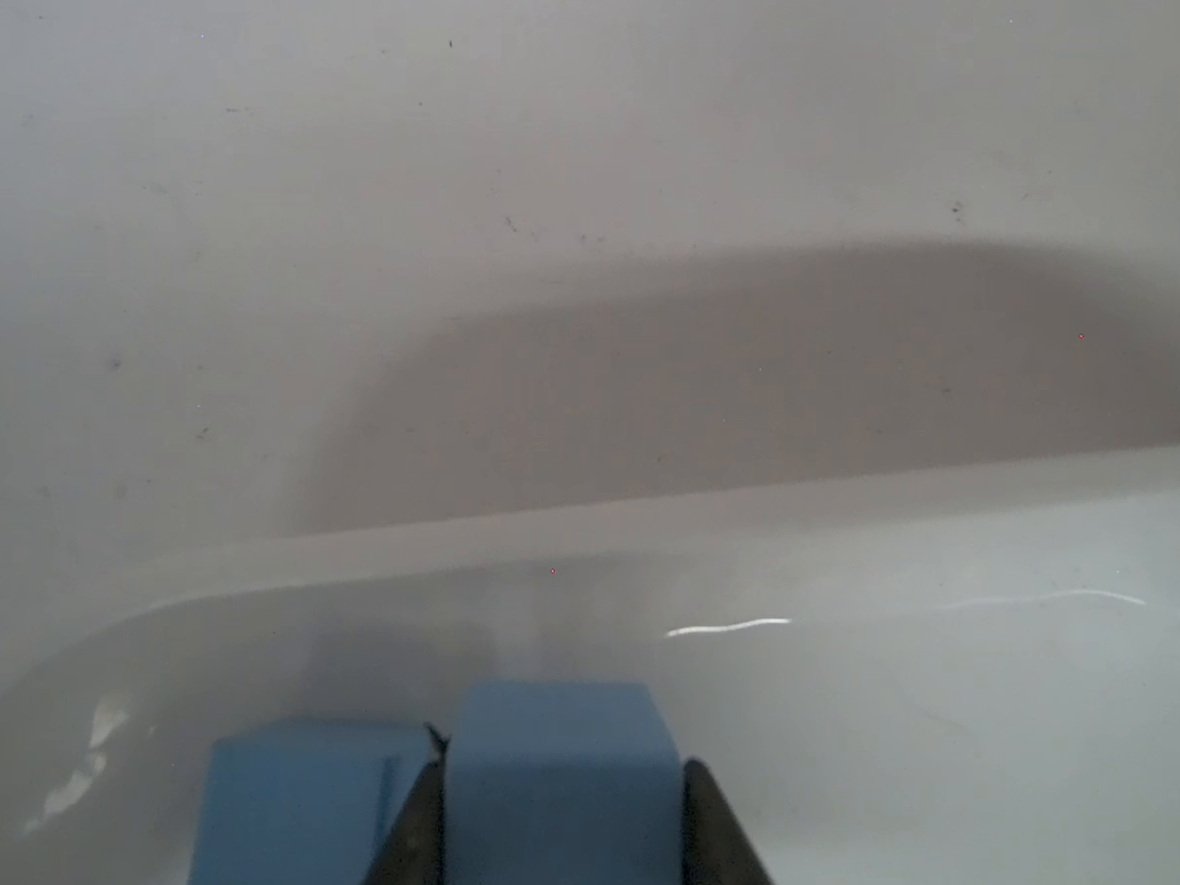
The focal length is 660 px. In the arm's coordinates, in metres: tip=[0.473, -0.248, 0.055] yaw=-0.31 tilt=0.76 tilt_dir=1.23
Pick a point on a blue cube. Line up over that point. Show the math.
Blue cube: at (561, 861)
Going straight down, the gripper lands at: (560, 791)
Gap right in the picture ≈ -0.001 m
Gap up in the picture ≈ -0.004 m
Picture right, in the arm's axes = (cos(yaw), sin(yaw)) = (cos(-0.31), sin(-0.31)) = (0.952, -0.305)
Picture up, in the arm's axes = (-sin(yaw), cos(yaw)) = (0.305, 0.952)
Move = gap right × picture right + gap up × picture up = -0.001 × (0.952, -0.305) + (-0.004) × (0.305, 0.952) = (-0.002, -0.004) m
New position = tip + move = (0.473, -0.248) + (-0.002, -0.004) = (0.471, -0.252) m
Distance to move = √((-0.002)² + (-0.004)²) = 0.004 m
Lined up to begin with (within 0.02 m)? 0.004 < 0.02, so yes
